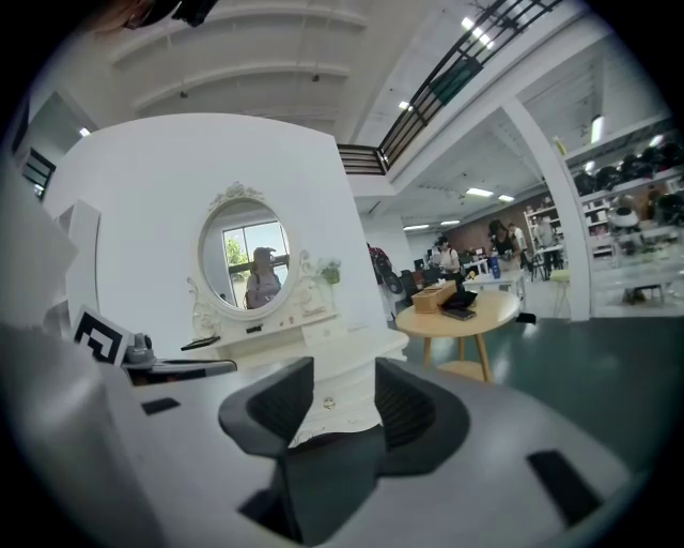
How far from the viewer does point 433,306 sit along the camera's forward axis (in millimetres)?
718

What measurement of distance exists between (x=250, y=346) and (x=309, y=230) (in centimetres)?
64.6

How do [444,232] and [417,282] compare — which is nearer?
[417,282]

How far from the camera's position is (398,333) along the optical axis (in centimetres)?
51.1

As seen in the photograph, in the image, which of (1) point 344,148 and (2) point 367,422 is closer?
(2) point 367,422

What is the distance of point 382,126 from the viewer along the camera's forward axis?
9.142 feet

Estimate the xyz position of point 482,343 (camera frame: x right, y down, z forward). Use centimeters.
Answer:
(61.3, 29.6, 55.1)

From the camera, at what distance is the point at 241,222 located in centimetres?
74.0

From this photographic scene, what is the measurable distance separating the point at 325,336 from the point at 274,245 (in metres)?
0.515

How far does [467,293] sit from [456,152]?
2656 mm

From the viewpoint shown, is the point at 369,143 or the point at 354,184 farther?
the point at 369,143

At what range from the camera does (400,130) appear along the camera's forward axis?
7.979 ft

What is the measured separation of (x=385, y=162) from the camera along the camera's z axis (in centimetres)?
313.6

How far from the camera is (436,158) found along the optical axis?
6.693 ft

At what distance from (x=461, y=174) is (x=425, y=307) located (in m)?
3.790

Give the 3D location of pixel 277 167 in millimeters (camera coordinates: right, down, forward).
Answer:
(-381, -624, 789)

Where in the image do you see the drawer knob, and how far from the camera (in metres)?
[328, 404], 0.366 metres

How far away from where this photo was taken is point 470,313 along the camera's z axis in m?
0.537
